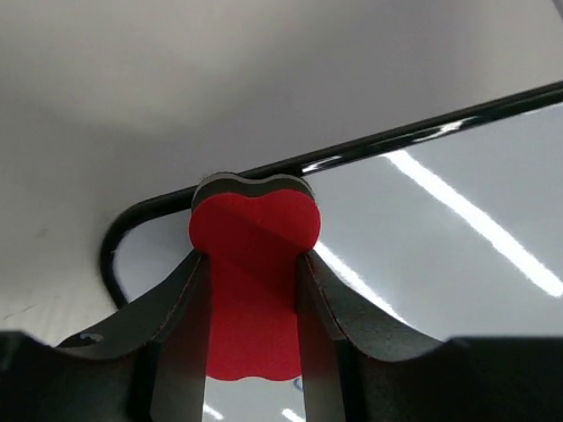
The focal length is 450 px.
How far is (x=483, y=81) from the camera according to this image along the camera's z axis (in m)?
0.285

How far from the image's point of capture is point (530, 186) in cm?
15.8

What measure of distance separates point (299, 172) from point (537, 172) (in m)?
0.082

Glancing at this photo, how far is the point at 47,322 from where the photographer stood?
0.143 metres

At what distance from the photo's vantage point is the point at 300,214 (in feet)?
0.421

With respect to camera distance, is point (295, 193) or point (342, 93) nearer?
point (295, 193)

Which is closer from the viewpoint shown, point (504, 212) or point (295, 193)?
point (295, 193)

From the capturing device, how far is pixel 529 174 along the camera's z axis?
0.156m

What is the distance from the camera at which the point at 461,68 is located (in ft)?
0.873

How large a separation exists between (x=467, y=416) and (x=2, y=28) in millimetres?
139

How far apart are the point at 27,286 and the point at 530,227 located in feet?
0.575

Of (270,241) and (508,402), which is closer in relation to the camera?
(508,402)

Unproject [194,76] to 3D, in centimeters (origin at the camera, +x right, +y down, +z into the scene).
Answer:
(-3.1, -4.8, 15.7)

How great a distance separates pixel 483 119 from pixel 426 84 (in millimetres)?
110

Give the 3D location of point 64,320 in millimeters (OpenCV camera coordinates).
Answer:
(-73, 37, 146)

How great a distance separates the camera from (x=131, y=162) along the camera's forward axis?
0.149 m

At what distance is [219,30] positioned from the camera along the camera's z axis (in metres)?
0.159

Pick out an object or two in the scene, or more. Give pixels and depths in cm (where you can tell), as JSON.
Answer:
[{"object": "glossy board", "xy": [460, 252]}, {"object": "eraser", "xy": [254, 263], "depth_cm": 12.9}]
